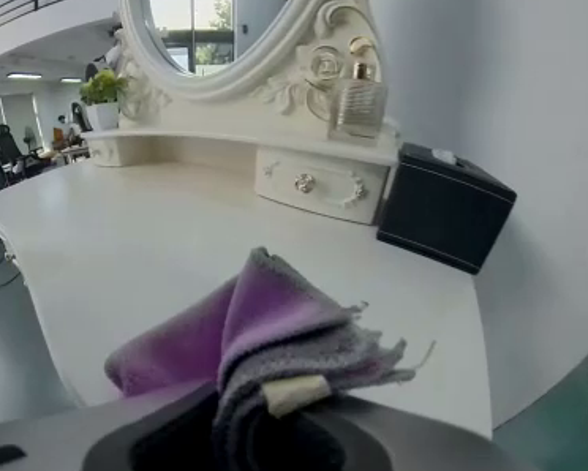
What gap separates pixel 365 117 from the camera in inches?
10.57

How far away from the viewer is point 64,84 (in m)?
2.835

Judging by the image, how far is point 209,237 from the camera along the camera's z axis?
248mm

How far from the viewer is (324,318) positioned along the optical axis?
8.4cm

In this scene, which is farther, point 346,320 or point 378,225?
point 378,225

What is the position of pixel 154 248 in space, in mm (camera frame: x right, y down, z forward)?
(-144, 12, 218)

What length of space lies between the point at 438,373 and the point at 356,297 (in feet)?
0.274

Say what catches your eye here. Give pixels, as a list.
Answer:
- purple cloth (228,329)

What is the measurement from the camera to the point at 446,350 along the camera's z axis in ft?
0.508

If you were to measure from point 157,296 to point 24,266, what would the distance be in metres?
0.186

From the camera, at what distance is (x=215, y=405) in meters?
0.072

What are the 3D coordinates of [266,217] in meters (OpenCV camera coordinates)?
(-0.034, -0.023, 0.298)

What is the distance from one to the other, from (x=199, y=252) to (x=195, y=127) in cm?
37.5

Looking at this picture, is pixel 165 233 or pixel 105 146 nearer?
pixel 165 233

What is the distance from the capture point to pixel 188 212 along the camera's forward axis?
0.968ft

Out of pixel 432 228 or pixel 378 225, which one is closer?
pixel 432 228

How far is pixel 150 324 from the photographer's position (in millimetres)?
141

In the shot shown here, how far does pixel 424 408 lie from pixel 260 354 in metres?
0.116
